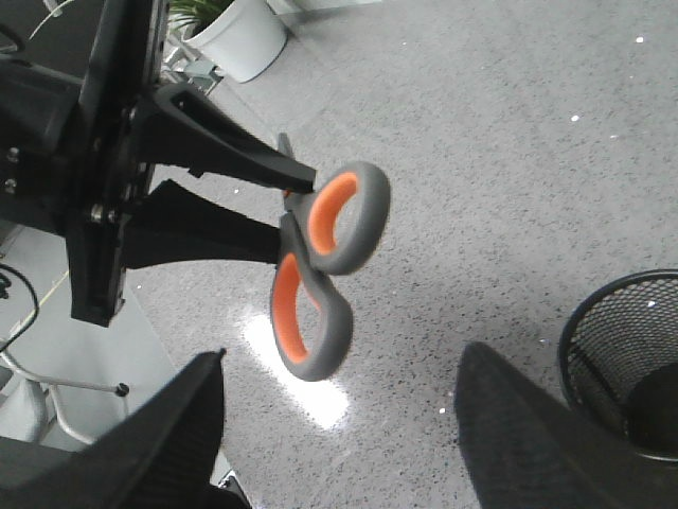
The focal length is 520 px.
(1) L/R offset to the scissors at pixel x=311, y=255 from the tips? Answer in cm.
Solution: My estimate is 1.0 cm left.
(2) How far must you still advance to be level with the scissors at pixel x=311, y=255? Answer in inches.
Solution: Around 2.4 in forward.
